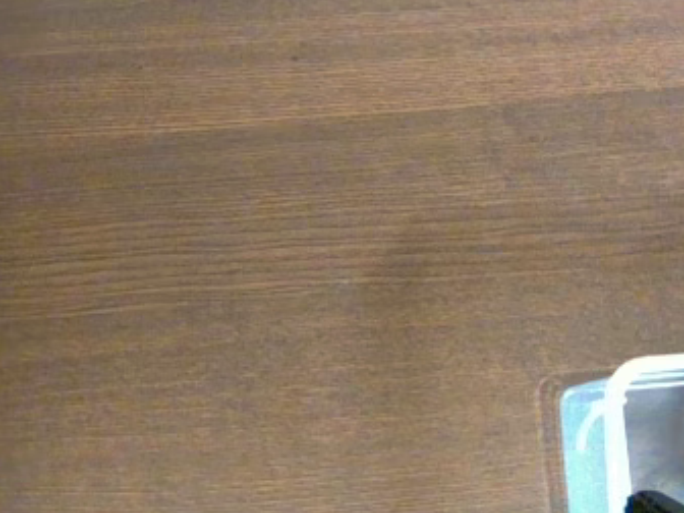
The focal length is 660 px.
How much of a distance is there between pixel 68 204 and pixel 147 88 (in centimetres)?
8.7

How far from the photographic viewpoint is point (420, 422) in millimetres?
367

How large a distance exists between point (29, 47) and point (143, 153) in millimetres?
107

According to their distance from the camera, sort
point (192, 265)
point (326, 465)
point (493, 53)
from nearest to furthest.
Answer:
point (326, 465) < point (192, 265) < point (493, 53)

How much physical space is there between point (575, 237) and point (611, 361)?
0.074m

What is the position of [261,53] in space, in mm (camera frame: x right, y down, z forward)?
(-51, -125, 418)

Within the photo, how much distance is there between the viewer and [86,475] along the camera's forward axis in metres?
0.360

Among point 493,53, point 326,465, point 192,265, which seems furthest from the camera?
point 493,53

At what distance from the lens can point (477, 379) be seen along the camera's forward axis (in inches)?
14.66

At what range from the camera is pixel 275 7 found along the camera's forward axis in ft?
1.394

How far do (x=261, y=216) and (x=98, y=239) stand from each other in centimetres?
9.9

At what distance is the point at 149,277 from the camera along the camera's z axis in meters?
0.386

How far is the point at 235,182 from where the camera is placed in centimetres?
39.9

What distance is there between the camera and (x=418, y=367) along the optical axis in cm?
37.4

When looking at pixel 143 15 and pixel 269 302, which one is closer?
pixel 269 302

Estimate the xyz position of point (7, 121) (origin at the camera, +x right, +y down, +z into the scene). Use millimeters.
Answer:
(-210, -85, 408)

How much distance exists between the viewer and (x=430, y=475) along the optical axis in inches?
14.18

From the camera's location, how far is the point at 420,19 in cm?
42.3

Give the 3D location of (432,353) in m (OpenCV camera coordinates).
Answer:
(0.051, 0.055, 0.376)

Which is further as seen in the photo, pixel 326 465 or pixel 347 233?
pixel 347 233

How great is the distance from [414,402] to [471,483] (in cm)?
5.4

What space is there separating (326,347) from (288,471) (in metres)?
0.073
